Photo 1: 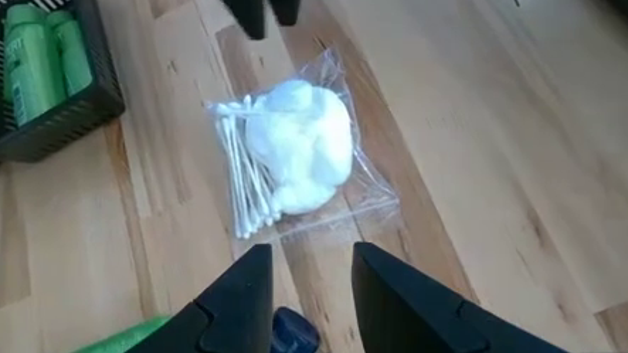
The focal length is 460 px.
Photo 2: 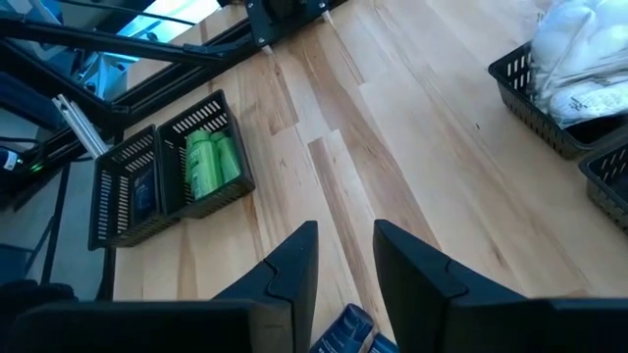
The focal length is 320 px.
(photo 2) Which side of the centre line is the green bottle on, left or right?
Left.
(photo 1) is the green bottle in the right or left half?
Left.
